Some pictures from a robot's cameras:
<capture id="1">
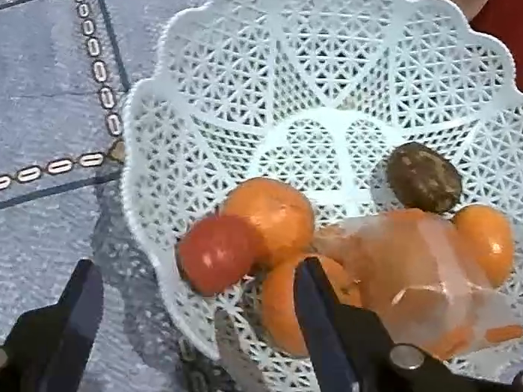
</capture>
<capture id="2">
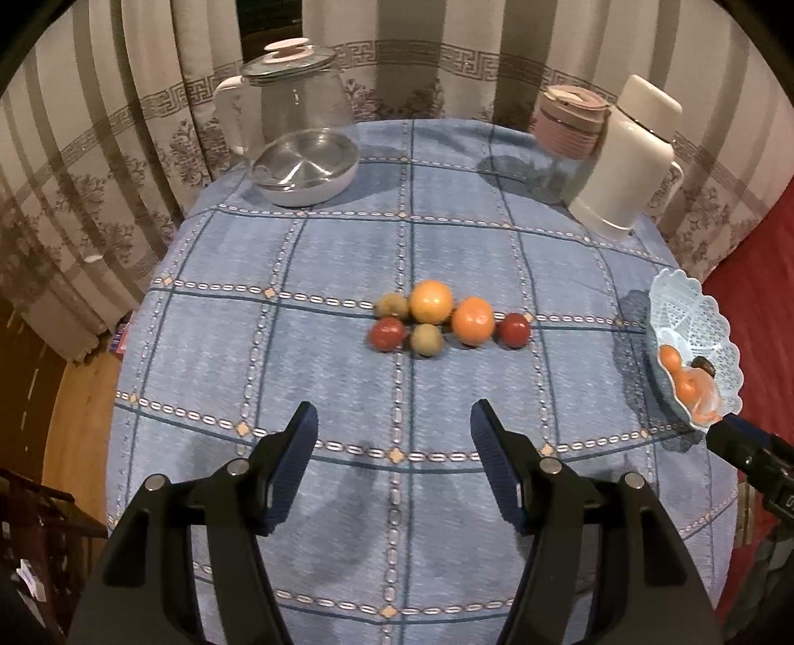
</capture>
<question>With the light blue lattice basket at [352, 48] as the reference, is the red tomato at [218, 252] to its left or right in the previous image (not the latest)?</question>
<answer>Left</answer>
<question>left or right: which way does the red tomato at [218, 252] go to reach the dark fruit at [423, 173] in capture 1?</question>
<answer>Right</answer>
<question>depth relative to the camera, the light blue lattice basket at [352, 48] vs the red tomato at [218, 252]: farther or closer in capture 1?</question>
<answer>Farther</answer>
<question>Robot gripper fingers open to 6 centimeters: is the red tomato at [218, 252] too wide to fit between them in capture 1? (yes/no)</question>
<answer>No</answer>
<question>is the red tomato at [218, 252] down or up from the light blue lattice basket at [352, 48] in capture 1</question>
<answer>Down</answer>
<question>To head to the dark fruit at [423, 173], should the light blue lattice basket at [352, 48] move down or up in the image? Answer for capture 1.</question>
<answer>Down</answer>
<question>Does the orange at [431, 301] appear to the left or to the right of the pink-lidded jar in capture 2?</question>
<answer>Left</answer>
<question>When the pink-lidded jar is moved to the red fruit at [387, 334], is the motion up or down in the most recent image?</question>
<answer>Down</answer>
